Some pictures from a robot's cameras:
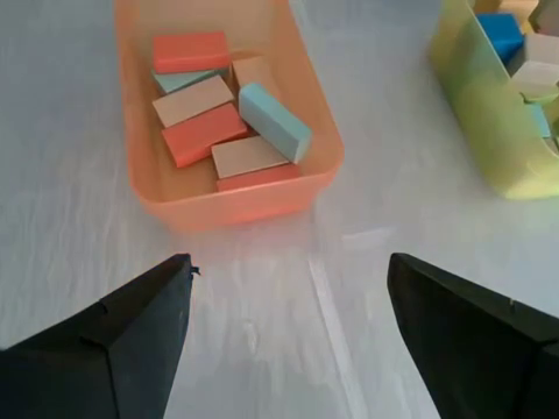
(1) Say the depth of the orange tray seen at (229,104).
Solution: 0.295 m
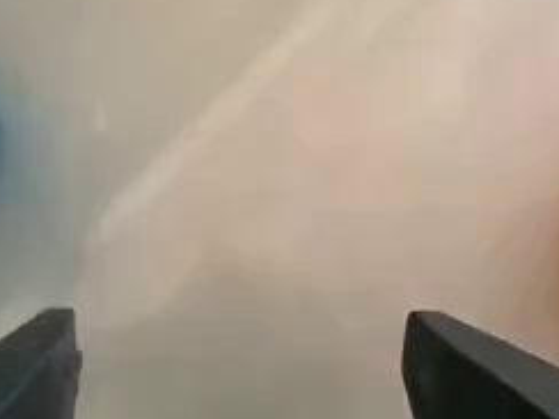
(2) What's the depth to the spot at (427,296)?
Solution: 0.228 m
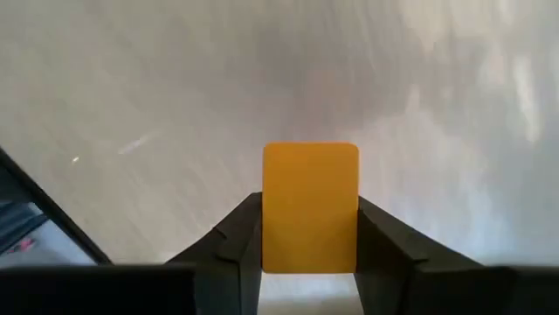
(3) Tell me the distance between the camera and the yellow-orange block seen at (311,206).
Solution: 0.084 m
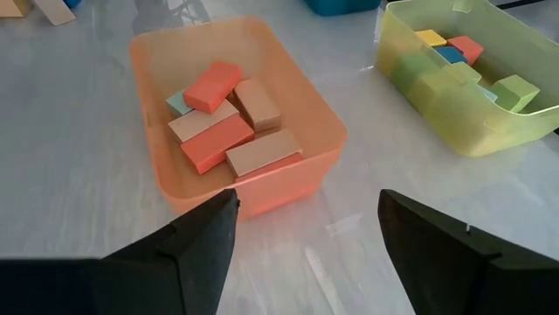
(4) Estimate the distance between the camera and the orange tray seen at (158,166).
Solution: 0.174 m
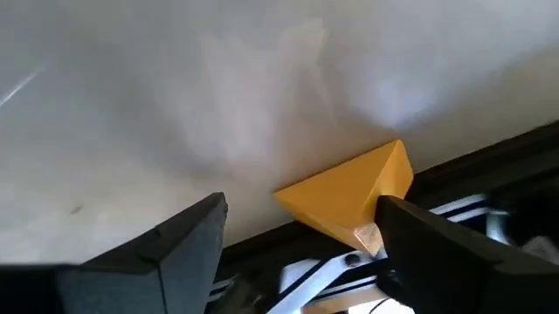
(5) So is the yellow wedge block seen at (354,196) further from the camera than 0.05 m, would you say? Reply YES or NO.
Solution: YES
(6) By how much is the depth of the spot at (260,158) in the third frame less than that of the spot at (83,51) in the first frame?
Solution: 0.168 m
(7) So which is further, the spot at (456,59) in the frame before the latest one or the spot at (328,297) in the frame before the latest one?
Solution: The spot at (456,59) in the frame before the latest one
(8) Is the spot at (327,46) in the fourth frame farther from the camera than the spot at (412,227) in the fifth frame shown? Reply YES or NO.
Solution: YES
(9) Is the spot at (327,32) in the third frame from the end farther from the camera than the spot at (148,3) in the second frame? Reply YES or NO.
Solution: NO
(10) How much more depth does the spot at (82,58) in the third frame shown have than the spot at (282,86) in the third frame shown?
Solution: 0.023 m
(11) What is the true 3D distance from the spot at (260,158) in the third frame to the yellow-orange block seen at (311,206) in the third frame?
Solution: 0.084 m
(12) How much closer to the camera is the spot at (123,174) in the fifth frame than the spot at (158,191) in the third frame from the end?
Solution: 0.084 m
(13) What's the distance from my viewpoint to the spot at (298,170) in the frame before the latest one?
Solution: 0.183 m
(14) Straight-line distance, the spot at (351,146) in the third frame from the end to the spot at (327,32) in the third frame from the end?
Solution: 0.063 m
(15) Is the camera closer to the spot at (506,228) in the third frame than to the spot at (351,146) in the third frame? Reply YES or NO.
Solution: NO
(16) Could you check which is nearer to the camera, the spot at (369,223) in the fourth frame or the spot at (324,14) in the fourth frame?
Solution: The spot at (369,223) in the fourth frame
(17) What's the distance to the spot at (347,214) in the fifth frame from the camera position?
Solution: 0.108 m
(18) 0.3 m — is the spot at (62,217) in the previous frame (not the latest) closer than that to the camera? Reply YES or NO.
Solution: YES
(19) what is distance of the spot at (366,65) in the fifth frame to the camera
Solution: 0.089 m
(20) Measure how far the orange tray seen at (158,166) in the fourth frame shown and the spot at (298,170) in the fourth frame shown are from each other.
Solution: 0.087 m
